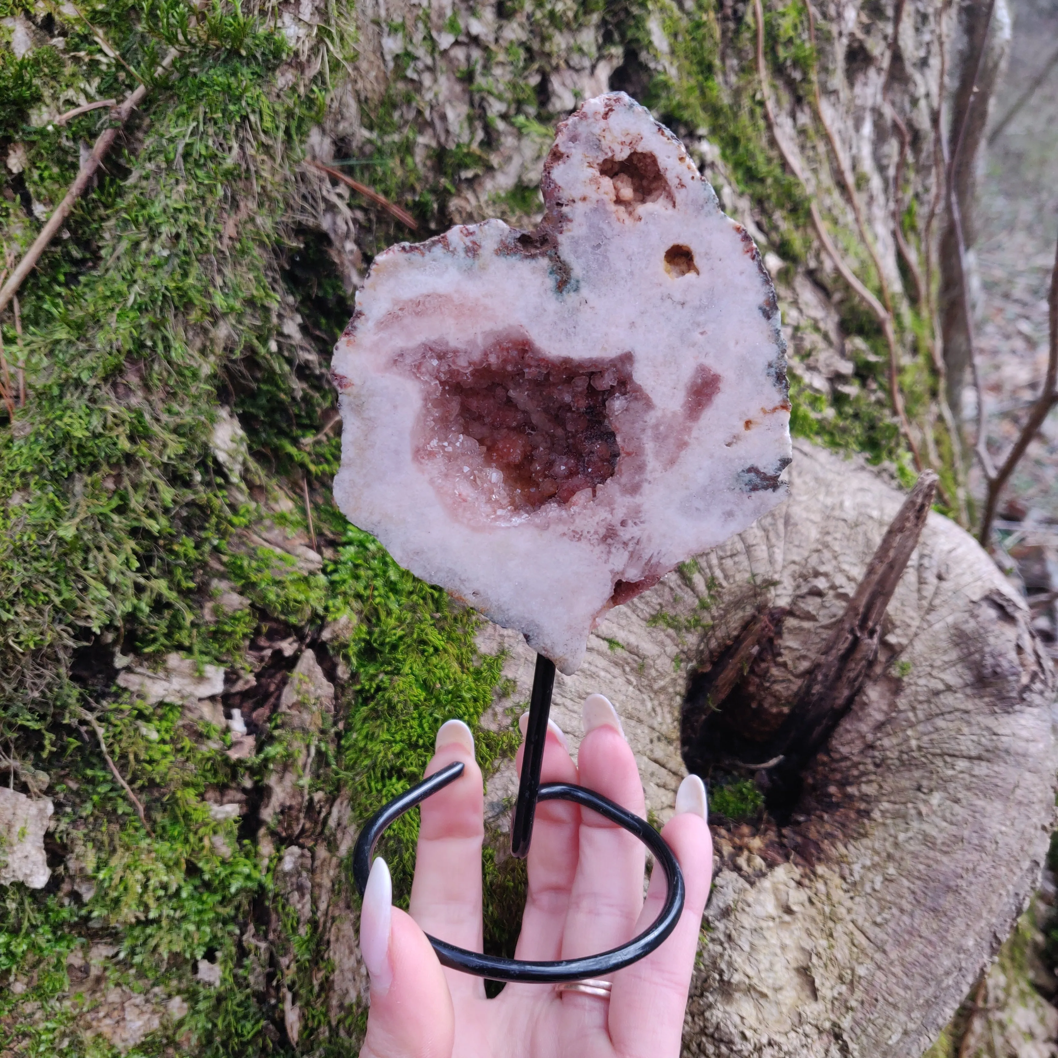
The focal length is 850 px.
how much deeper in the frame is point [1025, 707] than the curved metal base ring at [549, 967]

Approx. 8.1 cm.

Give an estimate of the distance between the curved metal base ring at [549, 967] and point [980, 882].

Approx. 15.0 cm.

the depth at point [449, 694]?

Approx. 26.8 cm.

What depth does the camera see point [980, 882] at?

Approx. 26.4 cm.

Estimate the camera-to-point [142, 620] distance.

Approx. 24.3 cm.

